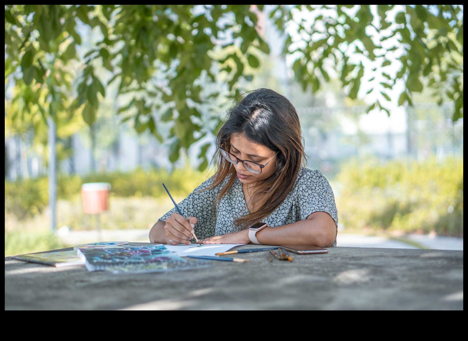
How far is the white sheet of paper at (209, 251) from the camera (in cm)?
192.1
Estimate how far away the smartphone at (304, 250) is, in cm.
186.1
